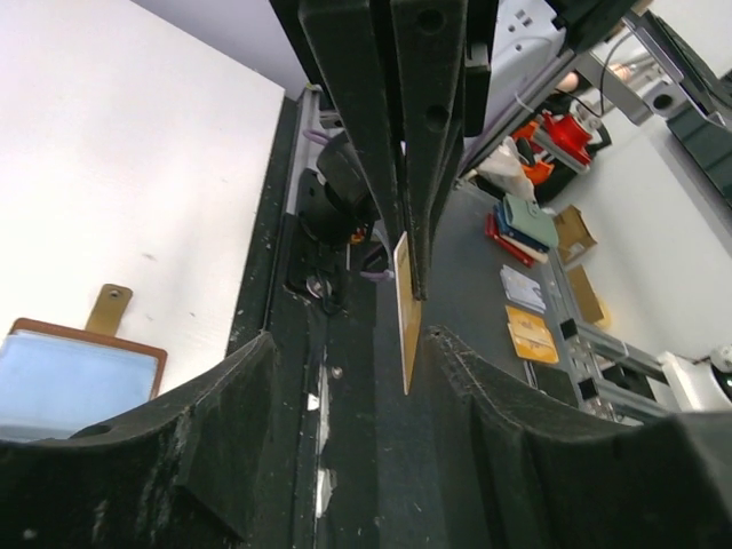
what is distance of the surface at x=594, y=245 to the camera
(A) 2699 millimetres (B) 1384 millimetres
A
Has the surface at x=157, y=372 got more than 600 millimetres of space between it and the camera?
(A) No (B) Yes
A
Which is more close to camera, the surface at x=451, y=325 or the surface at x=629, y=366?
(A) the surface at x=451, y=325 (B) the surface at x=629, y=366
A
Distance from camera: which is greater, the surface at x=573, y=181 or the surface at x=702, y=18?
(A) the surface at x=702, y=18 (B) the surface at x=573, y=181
B
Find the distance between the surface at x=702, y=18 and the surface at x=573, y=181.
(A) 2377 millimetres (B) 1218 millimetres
B
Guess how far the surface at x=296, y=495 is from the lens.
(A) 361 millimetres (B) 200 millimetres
A
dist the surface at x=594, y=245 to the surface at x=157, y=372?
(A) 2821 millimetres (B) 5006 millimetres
A
